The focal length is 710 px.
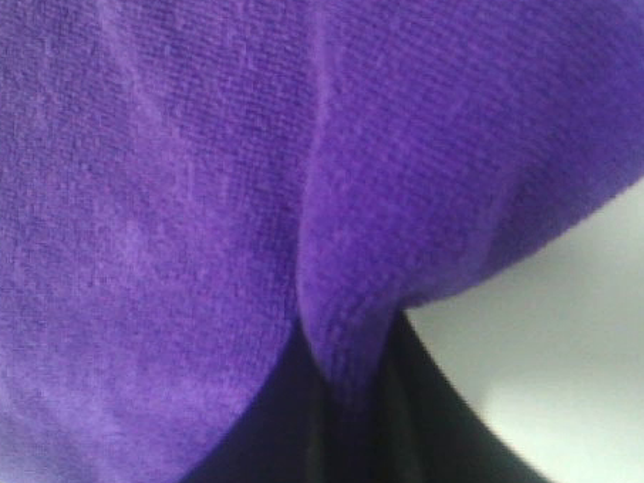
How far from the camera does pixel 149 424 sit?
0.150m

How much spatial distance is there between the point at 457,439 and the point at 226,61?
0.219 feet

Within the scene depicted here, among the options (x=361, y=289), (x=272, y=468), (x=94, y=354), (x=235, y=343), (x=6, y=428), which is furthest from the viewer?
(x=6, y=428)

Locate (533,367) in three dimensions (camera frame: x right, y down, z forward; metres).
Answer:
(0.034, 0.020, 0.115)

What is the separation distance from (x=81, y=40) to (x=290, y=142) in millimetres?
45

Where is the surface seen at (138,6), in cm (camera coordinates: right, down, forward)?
(-3.0, -3.9, 11.6)

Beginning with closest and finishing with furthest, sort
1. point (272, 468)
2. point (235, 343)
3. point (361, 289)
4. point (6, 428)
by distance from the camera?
point (272, 468)
point (361, 289)
point (235, 343)
point (6, 428)

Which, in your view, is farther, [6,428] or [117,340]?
[6,428]

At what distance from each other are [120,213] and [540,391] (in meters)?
0.081

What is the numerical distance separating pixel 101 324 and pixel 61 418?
3.2 centimetres

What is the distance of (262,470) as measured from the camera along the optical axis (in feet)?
0.249

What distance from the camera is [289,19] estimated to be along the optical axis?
10.7 cm

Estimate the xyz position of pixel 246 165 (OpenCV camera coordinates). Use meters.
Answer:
(-0.012, -0.013, 0.117)

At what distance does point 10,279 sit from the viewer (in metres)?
0.153

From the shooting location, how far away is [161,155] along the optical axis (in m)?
0.125

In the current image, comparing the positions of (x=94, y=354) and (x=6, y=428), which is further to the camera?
(x=6, y=428)

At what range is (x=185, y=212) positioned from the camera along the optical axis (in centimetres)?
12.6

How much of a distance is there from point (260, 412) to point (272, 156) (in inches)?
1.73

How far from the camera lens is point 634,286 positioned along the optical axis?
103 mm

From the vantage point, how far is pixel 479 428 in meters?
0.084

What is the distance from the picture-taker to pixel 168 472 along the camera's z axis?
0.502ft

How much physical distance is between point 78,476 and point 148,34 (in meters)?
0.106

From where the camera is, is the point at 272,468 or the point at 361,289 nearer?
the point at 272,468
